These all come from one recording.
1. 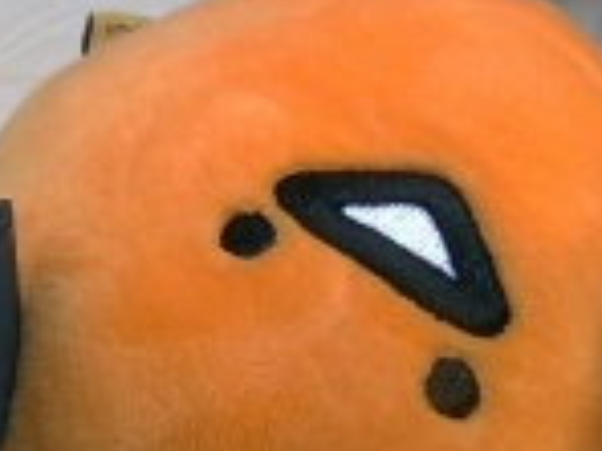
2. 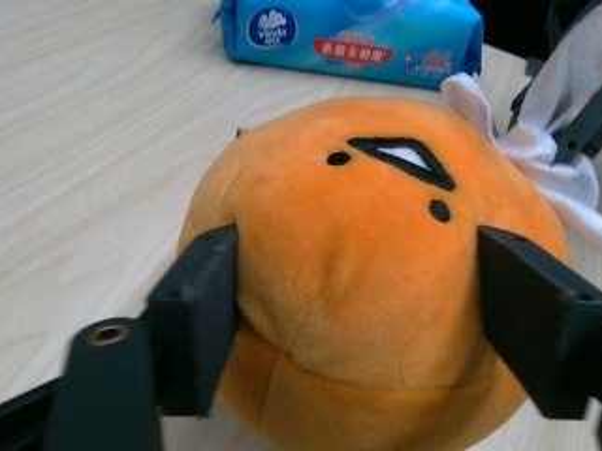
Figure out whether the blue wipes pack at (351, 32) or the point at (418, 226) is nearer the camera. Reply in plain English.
Checking the point at (418, 226) against the blue wipes pack at (351, 32), the one with less depth is the point at (418, 226).
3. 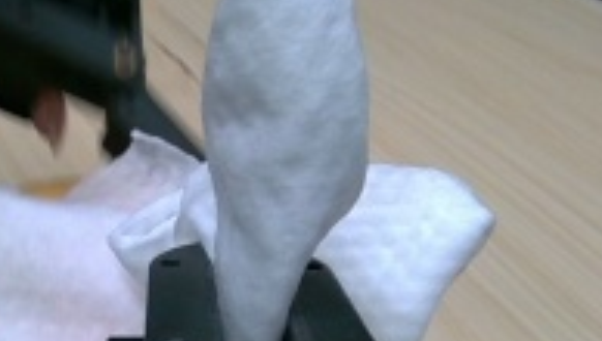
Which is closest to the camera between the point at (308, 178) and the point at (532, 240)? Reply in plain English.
Checking the point at (308, 178) against the point at (532, 240), the one with less depth is the point at (308, 178).
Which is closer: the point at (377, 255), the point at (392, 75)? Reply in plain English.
In the depth comparison of the point at (377, 255) and the point at (392, 75), the closer one is the point at (377, 255).
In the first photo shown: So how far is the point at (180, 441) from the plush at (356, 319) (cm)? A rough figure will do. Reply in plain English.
distance from the point at (180, 441) to the plush at (356, 319) is roughly 2 centimeters
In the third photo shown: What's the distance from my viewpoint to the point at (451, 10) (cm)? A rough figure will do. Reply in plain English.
The distance between the lens and the point at (451, 10) is 52 centimeters.
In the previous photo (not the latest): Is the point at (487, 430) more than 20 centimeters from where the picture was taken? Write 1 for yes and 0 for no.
0
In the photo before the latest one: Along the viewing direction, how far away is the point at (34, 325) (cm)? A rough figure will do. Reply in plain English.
The point at (34, 325) lies at roughly 16 centimeters from the camera.
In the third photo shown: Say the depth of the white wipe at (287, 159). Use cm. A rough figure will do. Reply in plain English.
The camera's distance to the white wipe at (287, 159) comes out to 8 centimeters.
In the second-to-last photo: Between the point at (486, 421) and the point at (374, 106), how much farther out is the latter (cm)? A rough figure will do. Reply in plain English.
The depth gap between the point at (486, 421) and the farther point at (374, 106) is 3 centimeters.
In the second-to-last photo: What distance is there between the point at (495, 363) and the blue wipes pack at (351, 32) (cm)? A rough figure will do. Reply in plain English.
A straight line from the point at (495, 363) to the blue wipes pack at (351, 32) would be 27 centimeters long.
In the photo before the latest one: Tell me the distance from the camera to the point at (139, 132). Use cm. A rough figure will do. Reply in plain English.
The camera depth at the point at (139, 132) is 25 centimeters.
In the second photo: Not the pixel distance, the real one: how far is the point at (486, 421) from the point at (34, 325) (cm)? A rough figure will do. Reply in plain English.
The point at (34, 325) lies at a distance from the point at (486, 421) of about 16 centimeters.
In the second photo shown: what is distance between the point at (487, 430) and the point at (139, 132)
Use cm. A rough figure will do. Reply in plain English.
The straight-line distance between the point at (487, 430) and the point at (139, 132) is 23 centimeters.
